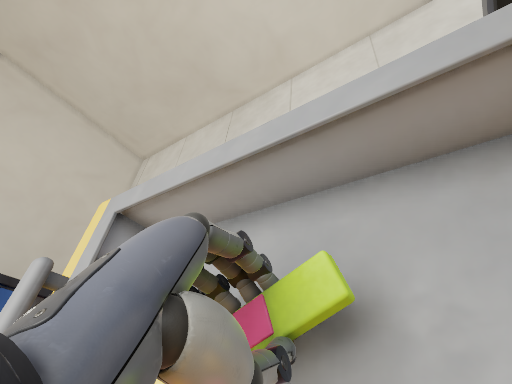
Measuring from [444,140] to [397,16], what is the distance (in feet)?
6.113

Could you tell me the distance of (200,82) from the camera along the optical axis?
6.981 ft

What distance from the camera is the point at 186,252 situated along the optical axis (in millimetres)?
111

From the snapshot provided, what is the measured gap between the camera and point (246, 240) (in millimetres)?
179

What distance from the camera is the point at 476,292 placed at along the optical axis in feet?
0.552

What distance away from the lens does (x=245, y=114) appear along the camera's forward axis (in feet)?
7.010

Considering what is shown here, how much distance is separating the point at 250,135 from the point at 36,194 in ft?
7.854

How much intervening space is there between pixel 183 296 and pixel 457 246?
0.183 metres

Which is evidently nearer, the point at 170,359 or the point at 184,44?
the point at 170,359

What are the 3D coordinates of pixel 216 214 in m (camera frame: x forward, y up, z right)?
(0.341, -0.027, -0.048)

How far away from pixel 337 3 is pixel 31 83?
234.3 centimetres

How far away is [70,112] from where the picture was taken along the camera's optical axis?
95.49 inches

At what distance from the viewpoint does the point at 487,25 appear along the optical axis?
16.7 cm

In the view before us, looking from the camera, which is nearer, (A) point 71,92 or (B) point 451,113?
(B) point 451,113

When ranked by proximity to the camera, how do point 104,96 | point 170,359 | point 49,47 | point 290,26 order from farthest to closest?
point 104,96
point 49,47
point 290,26
point 170,359

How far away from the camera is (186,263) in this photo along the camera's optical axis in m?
0.107

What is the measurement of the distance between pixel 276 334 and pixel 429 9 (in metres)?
1.981

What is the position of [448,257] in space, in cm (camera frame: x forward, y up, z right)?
(18.7, -4.4, 12.8)

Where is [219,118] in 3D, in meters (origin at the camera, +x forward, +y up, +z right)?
(2.380, 0.622, -0.309)

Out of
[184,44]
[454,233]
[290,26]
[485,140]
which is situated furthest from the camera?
[184,44]

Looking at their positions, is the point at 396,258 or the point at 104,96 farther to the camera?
the point at 104,96

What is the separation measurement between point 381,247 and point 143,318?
188 millimetres

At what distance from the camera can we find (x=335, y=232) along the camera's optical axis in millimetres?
248
